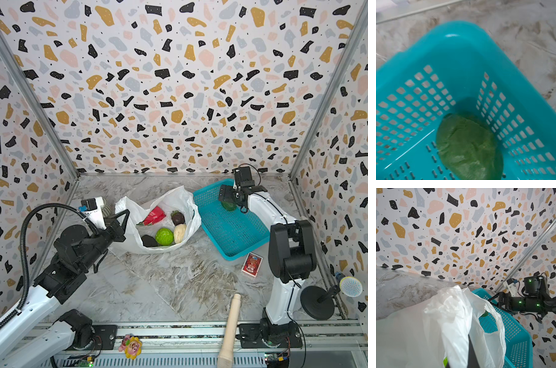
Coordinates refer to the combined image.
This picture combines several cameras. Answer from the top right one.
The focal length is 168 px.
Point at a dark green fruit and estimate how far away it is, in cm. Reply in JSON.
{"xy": [468, 153], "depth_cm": 15.8}
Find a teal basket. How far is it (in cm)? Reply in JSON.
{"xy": [449, 31], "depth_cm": 13.4}
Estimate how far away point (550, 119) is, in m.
0.106
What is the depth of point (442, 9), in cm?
27.3
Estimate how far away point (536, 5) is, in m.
0.234
